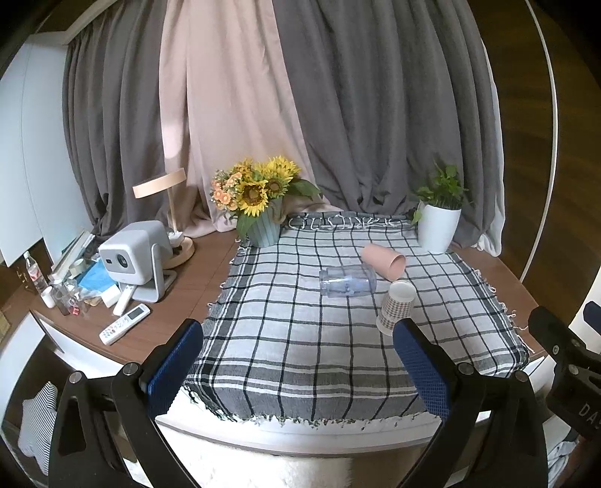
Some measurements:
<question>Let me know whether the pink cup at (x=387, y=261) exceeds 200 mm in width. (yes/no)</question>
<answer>No</answer>
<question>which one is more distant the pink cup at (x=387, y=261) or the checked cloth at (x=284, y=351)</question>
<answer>The pink cup</answer>
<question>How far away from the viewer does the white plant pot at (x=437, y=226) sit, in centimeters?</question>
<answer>Approximately 58.3 cm</answer>
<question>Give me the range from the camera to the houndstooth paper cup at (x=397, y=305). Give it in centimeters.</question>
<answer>Approximately 37.0 cm</answer>
